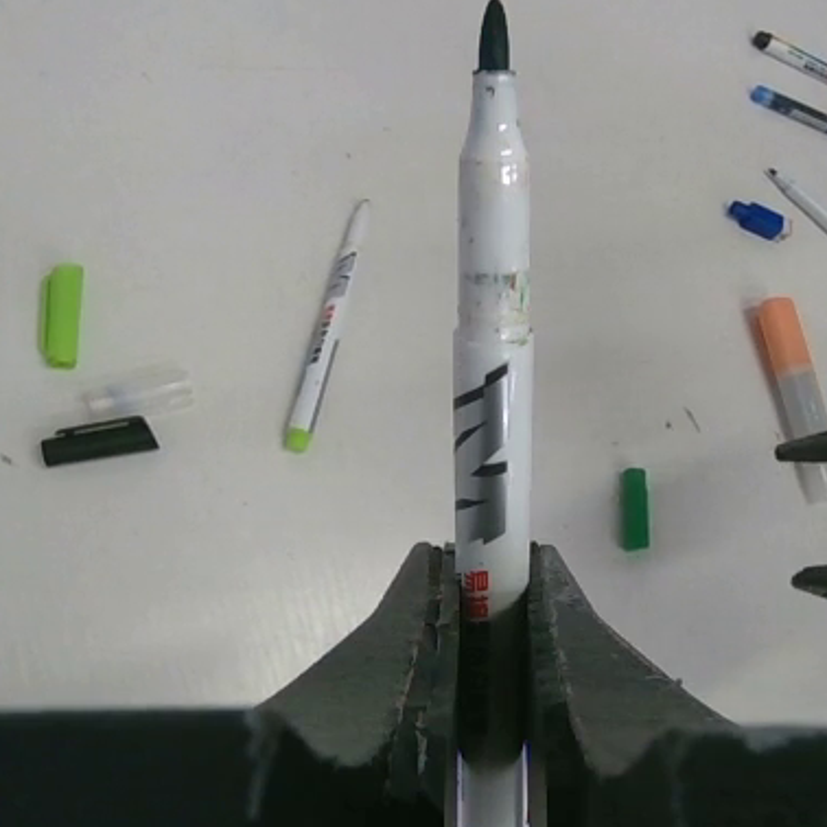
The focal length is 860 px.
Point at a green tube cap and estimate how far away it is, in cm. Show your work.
Position in the image: (635, 499)
Edges: (635, 469), (635, 550)
Apparent size = 550 - 469 = 81 px
Physical size ≈ 4.0 cm
Depth = focal length * physical size / apparent size = 860 * 4.0 / 81 = 42.5 cm
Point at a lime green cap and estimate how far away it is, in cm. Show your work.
Position in the image: (62, 296)
Edges: (58, 366), (63, 265)
Apparent size = sqrt((63 - 58)^2 + (366 - 265)^2) = 101 px
Physical size ≈ 4.2 cm
Depth = focal length * physical size / apparent size = 860 * 4.2 / 101 = 35.8 cm
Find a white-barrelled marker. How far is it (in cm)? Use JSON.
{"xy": [493, 342], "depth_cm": 10.0}
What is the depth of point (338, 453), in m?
0.377
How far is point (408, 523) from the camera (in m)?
0.381
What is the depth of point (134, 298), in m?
0.358
